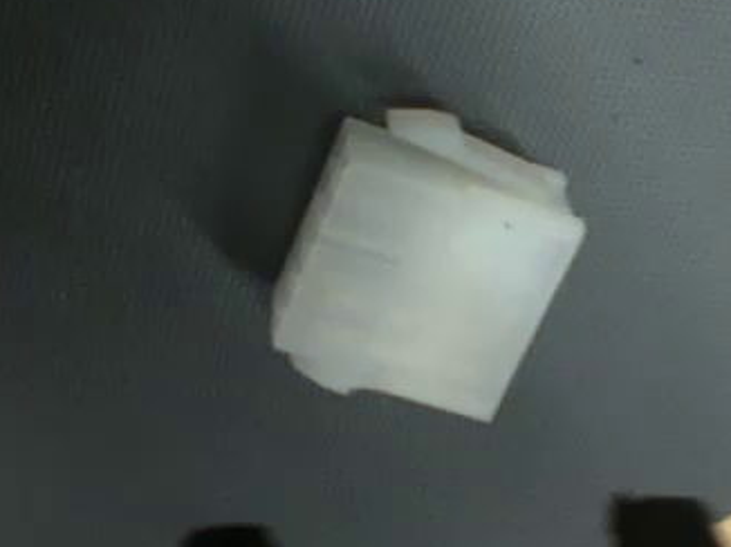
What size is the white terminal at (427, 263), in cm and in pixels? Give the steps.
True size ~ 2.8 cm
Opposite edges: (376, 389), (479, 140)
Apparent size = sqrt((479 - 376)**2 + (389 - 140)**2) = 269 px
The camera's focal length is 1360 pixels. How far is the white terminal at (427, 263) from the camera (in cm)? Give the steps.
Depth = focal length * true size / apparent size = 1360 * 2.8 / 269 = 14.2 cm
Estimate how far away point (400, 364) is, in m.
0.143
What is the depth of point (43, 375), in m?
0.151
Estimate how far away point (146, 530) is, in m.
0.161
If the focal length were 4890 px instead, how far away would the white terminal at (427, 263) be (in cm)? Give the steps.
Depth = focal length * true size / apparent size = 4890 * 2.8 / 269 = 50.9 cm
